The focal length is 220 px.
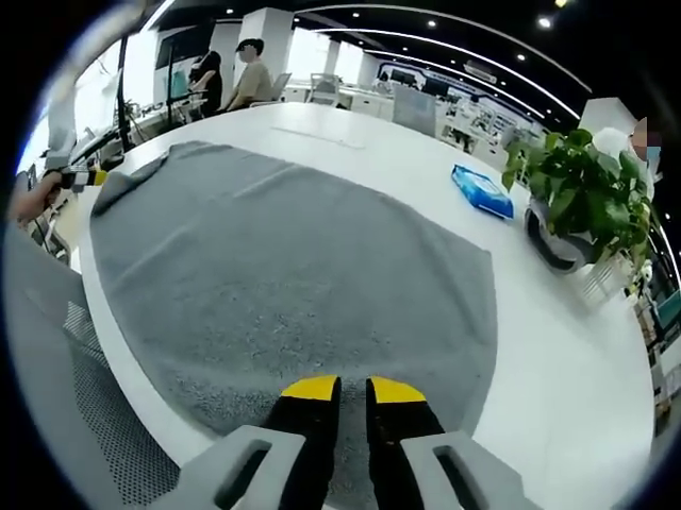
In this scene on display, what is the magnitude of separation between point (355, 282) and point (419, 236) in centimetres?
12.0

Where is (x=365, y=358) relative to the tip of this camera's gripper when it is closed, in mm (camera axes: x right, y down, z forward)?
(0, 10, 23)

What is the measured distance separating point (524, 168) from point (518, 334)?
40.0 cm

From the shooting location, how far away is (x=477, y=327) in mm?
187

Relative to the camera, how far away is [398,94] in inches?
47.44

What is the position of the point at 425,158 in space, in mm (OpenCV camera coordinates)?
(211, -304, 543)

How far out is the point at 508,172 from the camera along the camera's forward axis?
38.5cm

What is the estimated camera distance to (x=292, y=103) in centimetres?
96.8

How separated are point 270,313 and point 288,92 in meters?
3.350

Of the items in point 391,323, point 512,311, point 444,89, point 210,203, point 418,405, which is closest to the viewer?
point 418,405

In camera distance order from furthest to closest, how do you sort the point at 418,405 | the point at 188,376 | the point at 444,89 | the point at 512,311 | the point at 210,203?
the point at 444,89 > the point at 210,203 > the point at 512,311 > the point at 188,376 > the point at 418,405

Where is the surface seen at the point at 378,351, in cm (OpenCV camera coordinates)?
(2.1, 6.2, 15.6)

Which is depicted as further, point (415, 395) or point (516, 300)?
point (516, 300)

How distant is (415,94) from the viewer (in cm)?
125.4

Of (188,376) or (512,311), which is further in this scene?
(512,311)

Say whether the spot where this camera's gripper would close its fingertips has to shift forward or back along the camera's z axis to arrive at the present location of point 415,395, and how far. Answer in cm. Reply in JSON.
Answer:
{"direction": "back", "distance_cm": 4.5}

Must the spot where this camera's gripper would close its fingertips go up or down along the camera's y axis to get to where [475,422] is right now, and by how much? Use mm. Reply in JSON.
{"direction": "down", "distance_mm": 65}

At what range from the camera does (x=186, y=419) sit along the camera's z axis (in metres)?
0.090

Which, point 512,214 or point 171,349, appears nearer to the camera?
point 171,349

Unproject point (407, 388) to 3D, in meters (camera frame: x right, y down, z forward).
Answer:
(0.027, 0.055, 0.090)

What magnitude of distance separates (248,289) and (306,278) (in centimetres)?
5.1

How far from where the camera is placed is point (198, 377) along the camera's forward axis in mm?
112

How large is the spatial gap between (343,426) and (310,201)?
0.247 metres

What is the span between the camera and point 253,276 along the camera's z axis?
0.585 feet

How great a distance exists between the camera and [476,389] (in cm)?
14.2

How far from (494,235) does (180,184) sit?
0.529m

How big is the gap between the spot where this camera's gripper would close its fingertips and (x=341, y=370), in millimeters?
26
